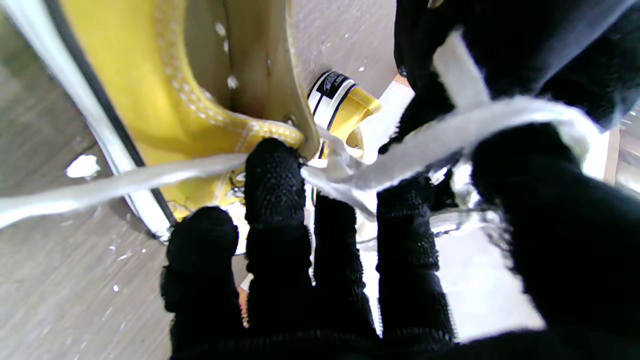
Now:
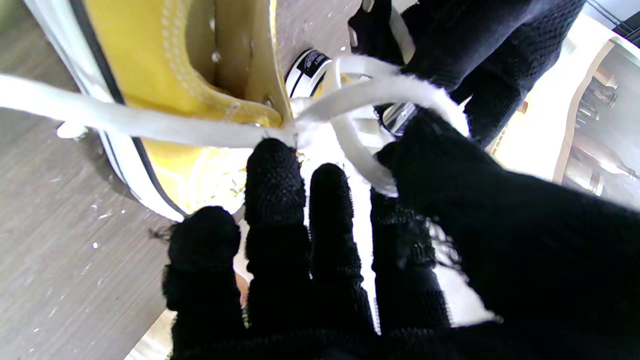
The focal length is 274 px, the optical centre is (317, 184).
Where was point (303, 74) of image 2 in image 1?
[323, 96]
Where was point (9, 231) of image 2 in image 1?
[20, 280]
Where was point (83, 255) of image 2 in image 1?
[103, 299]
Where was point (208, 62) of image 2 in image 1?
[223, 87]
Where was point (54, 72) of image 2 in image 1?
[58, 108]
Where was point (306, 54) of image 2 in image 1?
[325, 76]
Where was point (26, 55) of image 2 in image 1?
[25, 91]
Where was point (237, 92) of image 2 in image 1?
[255, 116]
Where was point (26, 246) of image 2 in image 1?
[40, 295]
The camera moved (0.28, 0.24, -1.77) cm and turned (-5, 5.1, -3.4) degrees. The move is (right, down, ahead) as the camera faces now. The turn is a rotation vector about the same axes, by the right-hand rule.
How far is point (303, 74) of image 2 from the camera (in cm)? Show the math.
In image 1: (323, 96)
Lens distortion: small
With the camera's turn undone = (323, 96) rotated by (5, -5.1, 3.4) degrees = (304, 68)
Parallax in y = 68 - 74 = -6 px, too small to triangulate
Estimated depth ≈ 27.3 cm
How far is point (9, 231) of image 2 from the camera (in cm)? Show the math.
In image 1: (20, 280)
Lens distortion: too large to triangulate
Estimated depth ≈ 12.4 cm
